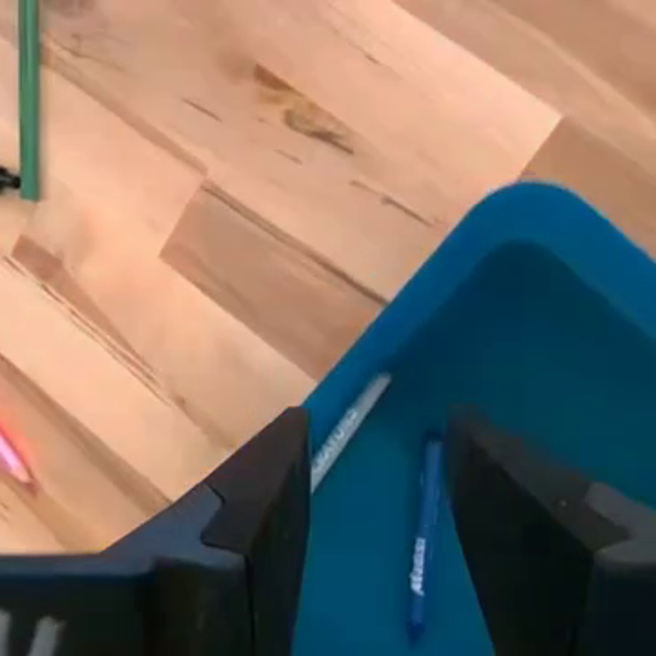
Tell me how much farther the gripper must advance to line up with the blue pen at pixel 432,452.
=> 3.9 in
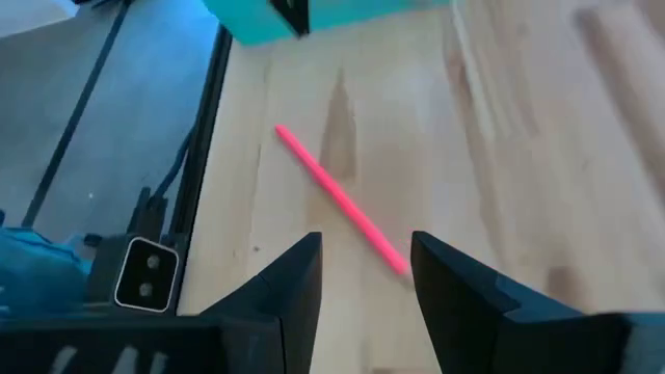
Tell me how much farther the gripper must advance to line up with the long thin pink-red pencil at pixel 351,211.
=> 4.7 in
